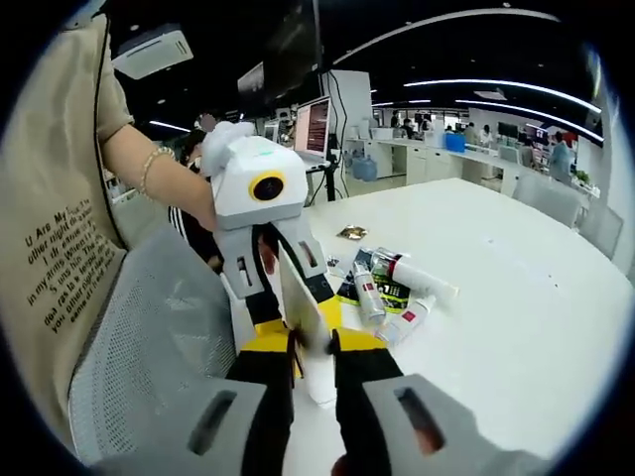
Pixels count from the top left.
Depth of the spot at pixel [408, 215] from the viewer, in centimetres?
Roughly 56.7 cm from the viewpoint.

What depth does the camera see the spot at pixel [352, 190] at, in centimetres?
Somewhere near 316.2 cm.

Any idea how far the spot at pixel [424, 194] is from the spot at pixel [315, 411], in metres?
About 0.772 m, straight-line.

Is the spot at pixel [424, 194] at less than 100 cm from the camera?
Yes

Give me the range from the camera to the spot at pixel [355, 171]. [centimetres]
Maybe 364.5 cm.

